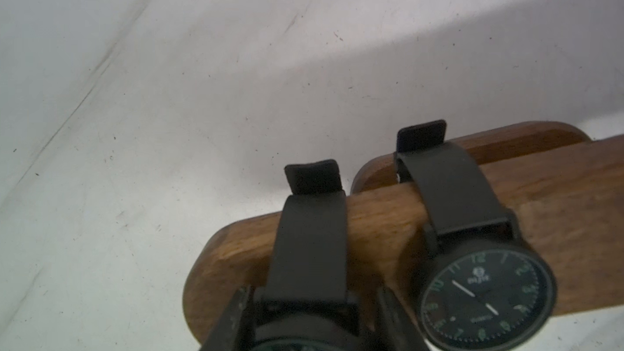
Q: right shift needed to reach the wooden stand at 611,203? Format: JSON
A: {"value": true}
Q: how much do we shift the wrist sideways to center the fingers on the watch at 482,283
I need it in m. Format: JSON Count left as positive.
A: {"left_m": -0.046}
